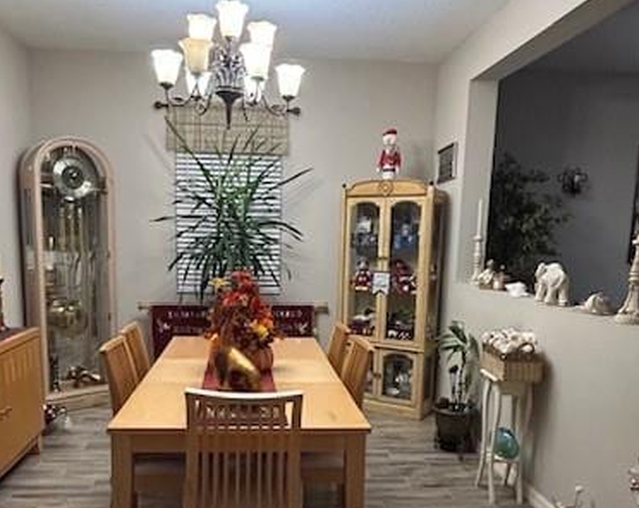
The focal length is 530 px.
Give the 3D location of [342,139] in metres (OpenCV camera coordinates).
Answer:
(0.17, -0.89, 4.27)

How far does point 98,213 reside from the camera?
3882 mm

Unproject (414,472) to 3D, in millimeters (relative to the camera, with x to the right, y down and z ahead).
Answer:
(536, 1249, 2999)

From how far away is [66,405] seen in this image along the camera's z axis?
146 inches

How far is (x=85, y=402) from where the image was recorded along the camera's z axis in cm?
379

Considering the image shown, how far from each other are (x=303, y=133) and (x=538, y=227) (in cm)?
188

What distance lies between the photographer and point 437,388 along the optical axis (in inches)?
159

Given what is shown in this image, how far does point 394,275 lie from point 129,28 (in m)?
2.48

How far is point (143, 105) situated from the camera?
4.05 m

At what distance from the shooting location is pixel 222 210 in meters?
3.86

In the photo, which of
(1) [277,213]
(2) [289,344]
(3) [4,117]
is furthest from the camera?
(1) [277,213]

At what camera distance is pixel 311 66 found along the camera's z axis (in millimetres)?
4193

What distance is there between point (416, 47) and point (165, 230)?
231 cm

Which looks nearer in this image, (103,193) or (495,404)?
(495,404)

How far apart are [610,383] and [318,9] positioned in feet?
8.26

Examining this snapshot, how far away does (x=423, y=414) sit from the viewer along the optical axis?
391cm

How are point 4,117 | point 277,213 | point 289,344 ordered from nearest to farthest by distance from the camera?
1. point 289,344
2. point 4,117
3. point 277,213

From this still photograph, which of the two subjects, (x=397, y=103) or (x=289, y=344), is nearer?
(x=289, y=344)

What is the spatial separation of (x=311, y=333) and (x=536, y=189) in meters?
2.12

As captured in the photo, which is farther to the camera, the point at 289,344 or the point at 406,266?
the point at 406,266

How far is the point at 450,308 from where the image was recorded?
12.7ft

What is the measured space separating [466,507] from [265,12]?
2993mm

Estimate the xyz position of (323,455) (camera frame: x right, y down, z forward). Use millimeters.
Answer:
(14, 792, 2044)
